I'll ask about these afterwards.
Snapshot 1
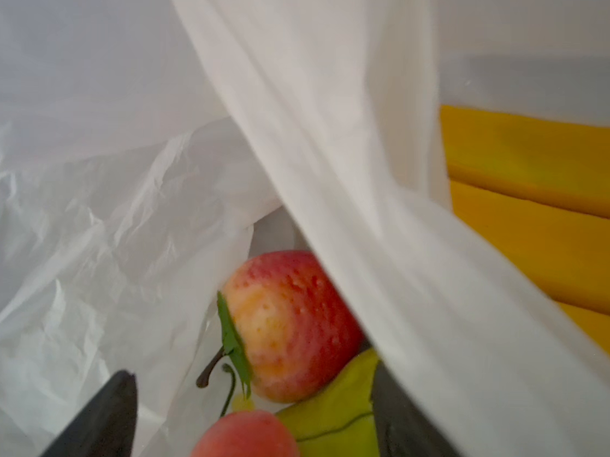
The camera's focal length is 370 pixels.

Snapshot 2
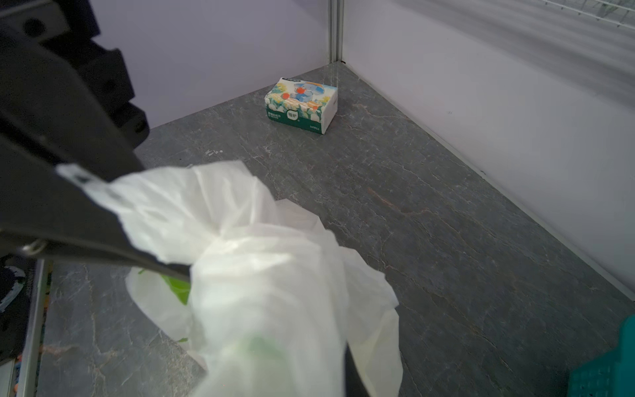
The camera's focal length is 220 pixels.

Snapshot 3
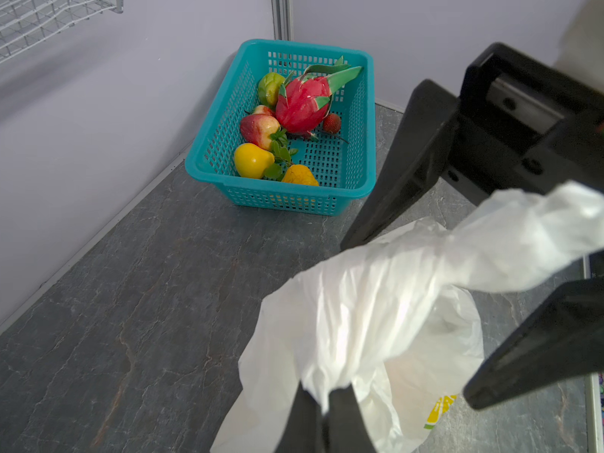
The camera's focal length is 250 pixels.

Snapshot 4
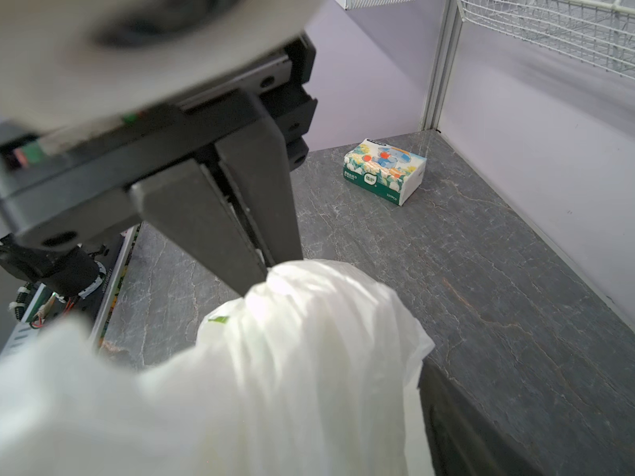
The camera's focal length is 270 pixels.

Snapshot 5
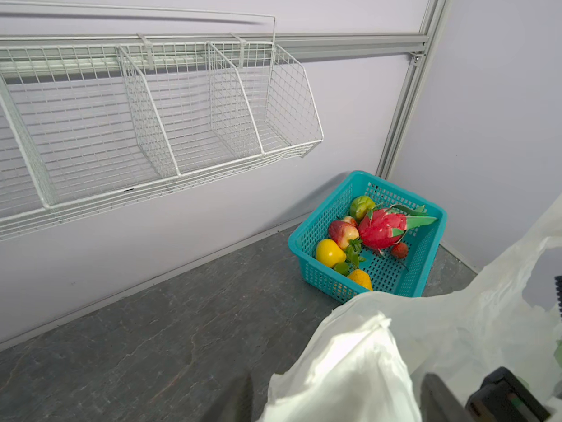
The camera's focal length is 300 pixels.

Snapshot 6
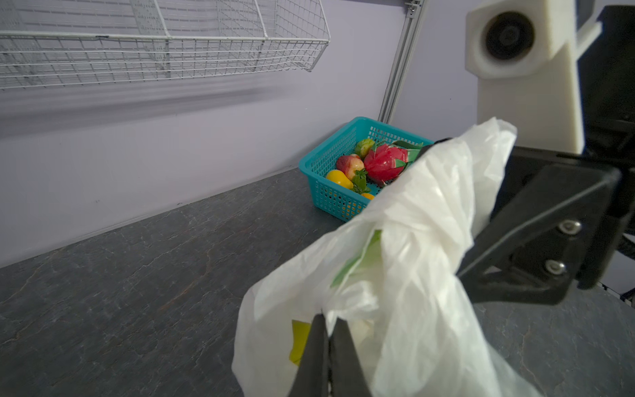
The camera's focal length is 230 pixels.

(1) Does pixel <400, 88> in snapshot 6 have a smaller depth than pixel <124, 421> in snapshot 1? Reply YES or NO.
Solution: NO.
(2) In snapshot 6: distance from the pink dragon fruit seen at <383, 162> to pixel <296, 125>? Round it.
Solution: 25 centimetres.
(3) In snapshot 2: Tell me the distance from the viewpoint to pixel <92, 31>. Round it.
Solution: 9 centimetres.
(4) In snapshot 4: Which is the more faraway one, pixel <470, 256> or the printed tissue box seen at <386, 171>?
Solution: The printed tissue box seen at <386, 171>.
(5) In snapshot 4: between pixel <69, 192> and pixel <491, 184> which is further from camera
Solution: Pixel <491, 184>.
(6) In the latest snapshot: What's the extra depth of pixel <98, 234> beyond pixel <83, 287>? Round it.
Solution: 7 centimetres.
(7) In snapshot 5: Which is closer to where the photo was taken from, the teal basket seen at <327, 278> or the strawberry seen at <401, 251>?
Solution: The teal basket.
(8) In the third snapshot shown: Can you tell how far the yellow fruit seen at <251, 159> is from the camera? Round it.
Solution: 43 centimetres.
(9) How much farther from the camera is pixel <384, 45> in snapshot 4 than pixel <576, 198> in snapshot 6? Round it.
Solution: 48 centimetres.
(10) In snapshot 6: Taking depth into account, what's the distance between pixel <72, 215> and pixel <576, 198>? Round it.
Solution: 61 centimetres.
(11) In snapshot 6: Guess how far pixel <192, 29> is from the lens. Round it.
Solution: 37 centimetres.
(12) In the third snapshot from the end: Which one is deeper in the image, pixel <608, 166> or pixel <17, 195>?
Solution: Pixel <608, 166>.
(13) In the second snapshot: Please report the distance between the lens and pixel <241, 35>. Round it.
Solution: 53 centimetres.
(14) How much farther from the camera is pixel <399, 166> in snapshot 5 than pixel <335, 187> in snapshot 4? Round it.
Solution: 33 centimetres.
